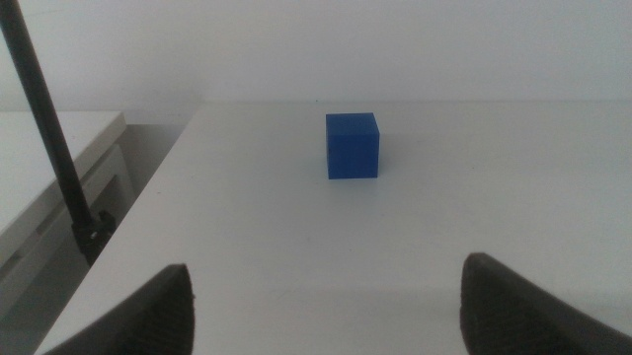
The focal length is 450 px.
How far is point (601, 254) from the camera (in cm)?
34.8
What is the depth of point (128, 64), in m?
0.63
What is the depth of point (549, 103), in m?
0.61
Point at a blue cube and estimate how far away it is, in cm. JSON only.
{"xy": [352, 127], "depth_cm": 43.7}
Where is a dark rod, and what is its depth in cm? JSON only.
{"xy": [12, 20], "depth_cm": 38.3}
